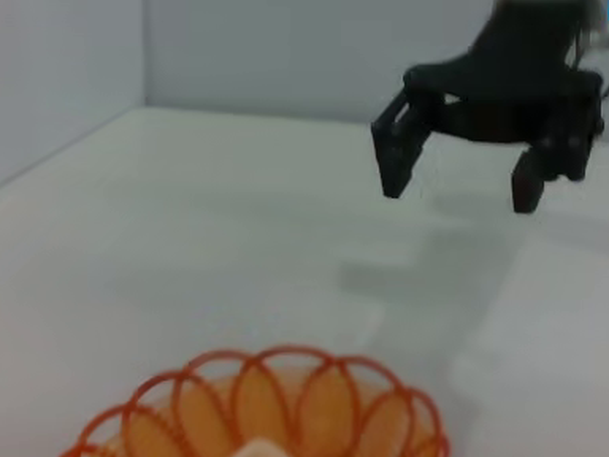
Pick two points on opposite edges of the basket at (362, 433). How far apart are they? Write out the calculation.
True size ~ 14.3 cm
Edge pixels: (70, 450), (448, 450)
Size in pixels = 448 - 70 = 378 px
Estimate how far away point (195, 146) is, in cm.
90.1
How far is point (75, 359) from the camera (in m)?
0.542
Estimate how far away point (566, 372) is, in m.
0.536
